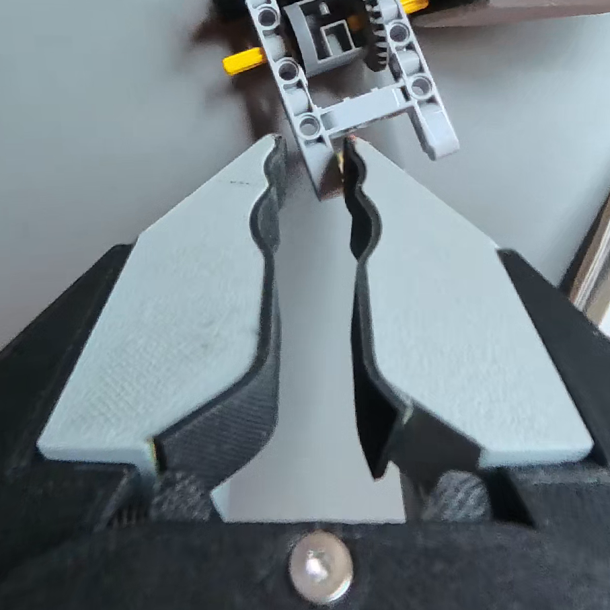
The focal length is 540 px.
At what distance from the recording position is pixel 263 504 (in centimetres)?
18.6

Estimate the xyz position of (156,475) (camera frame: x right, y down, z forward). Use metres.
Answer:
(-0.017, 0.018, 0.068)

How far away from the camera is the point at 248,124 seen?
6.08 inches

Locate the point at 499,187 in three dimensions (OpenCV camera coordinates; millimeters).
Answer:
(63, -39, 169)

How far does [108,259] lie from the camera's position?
3.68 inches

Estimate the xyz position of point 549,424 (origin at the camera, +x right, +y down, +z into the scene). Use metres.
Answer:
(0.030, 0.014, 0.070)

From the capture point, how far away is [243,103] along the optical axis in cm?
15.3

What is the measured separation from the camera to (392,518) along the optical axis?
0.632 feet

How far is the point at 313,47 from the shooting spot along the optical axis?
0.134m

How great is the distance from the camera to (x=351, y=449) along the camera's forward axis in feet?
0.606

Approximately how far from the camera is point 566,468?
2.65 inches

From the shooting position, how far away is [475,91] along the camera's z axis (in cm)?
16.0
